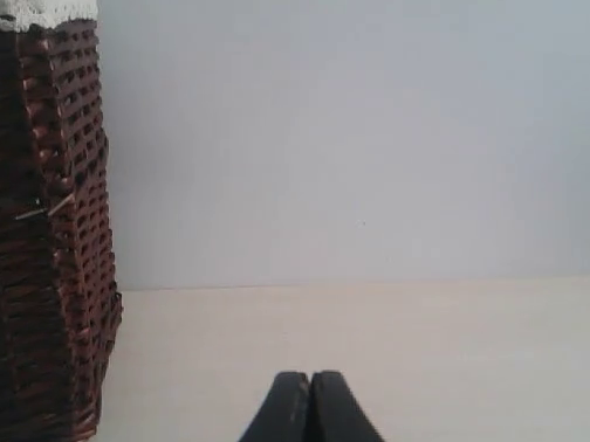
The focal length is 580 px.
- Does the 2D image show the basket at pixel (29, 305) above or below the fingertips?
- The basket at pixel (29, 305) appears above the fingertips in the 2D image.
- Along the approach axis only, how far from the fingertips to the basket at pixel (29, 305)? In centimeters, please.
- About 26.8cm along the axis.
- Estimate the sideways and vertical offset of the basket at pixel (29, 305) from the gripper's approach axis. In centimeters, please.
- To center the basket at pixel (29, 305) on the tool axis, the gripper moves 19.0cm to the left and 10.4cm down.
